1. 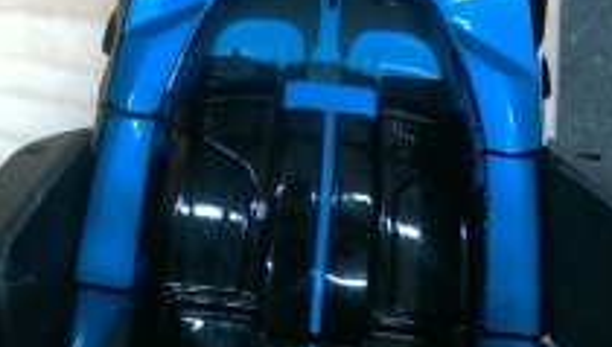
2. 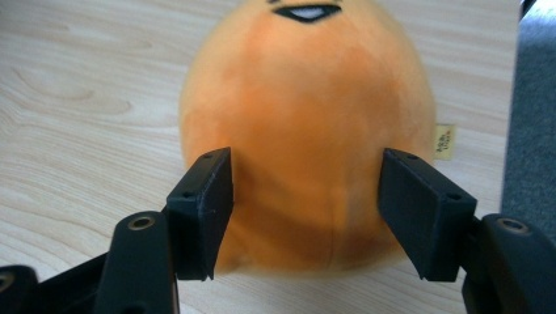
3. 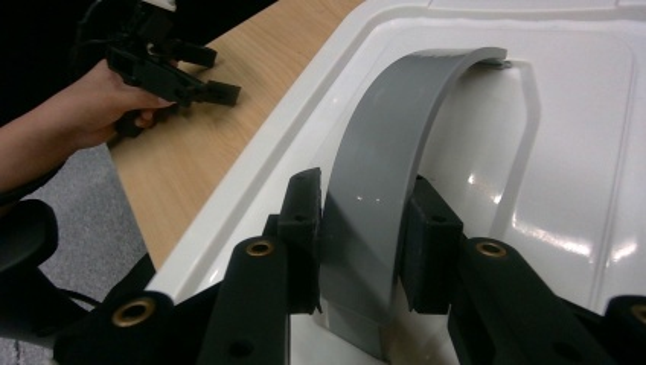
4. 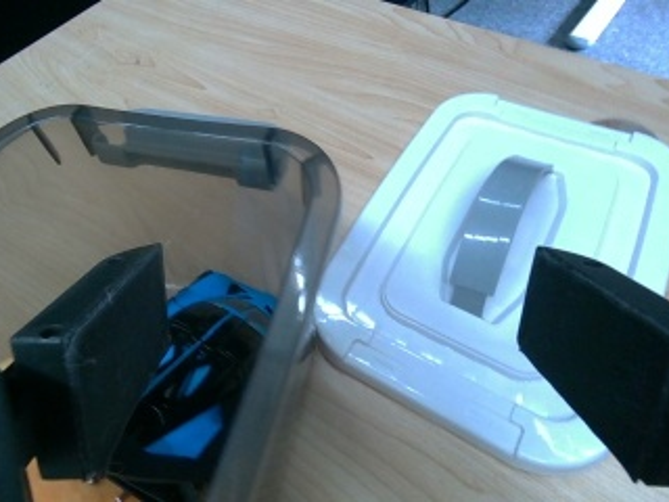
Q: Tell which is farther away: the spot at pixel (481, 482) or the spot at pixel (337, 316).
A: spot at pixel (337, 316)
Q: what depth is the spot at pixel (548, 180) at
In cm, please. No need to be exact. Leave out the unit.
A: 31
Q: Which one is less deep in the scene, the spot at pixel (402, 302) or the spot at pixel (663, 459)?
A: spot at pixel (663, 459)
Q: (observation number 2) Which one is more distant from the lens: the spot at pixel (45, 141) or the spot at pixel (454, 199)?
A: spot at pixel (45, 141)
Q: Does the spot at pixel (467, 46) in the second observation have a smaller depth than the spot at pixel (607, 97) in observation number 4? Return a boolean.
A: true
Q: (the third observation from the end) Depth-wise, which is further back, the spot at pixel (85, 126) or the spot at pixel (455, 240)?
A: spot at pixel (85, 126)
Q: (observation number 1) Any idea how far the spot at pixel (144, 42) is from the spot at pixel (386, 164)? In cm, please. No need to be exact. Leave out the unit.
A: 4
